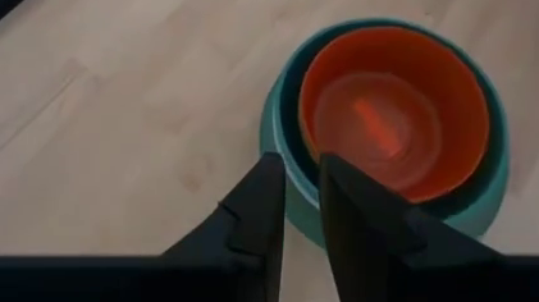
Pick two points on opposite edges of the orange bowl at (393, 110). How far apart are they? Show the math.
Actual size ≈ 12.3 cm
Edges: (308, 70), (486, 146)
Size in pixels = √((486 − 308)² + (146 − 70)²) = 194 px
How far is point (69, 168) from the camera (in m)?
0.345
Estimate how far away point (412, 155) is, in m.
0.285
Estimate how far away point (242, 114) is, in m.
0.364
